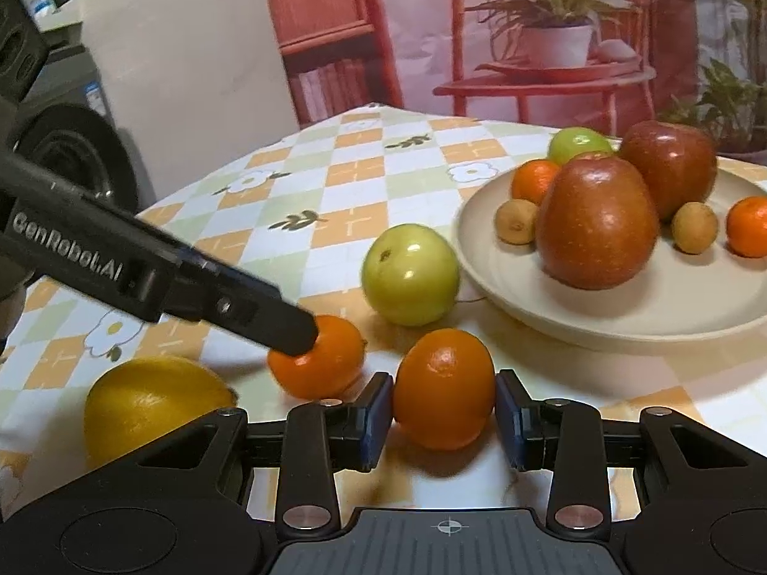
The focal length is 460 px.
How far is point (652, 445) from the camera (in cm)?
7.4
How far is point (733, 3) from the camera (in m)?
0.73
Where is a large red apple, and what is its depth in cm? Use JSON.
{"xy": [596, 220], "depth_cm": 18.9}
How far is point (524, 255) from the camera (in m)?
0.25
